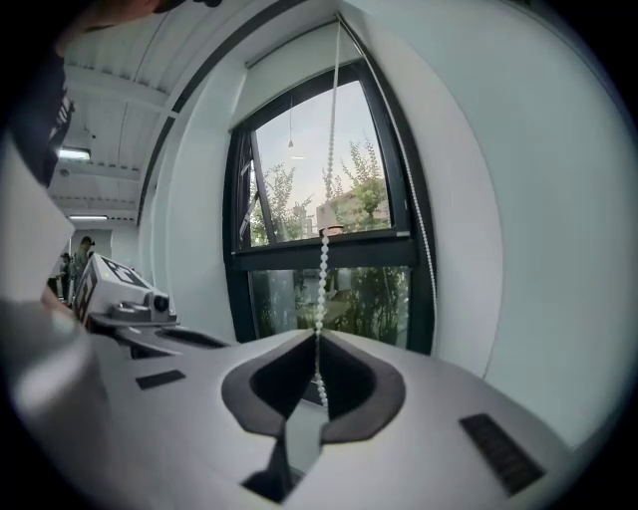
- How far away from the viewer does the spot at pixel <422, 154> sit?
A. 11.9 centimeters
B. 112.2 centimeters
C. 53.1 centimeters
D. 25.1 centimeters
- D
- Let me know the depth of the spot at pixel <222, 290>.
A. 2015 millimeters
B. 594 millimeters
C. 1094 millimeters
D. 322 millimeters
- B
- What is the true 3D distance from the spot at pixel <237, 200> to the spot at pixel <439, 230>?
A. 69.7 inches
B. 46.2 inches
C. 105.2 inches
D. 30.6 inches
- D
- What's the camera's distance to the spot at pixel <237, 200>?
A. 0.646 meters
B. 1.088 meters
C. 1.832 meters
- A
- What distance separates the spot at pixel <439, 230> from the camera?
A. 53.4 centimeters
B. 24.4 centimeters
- B
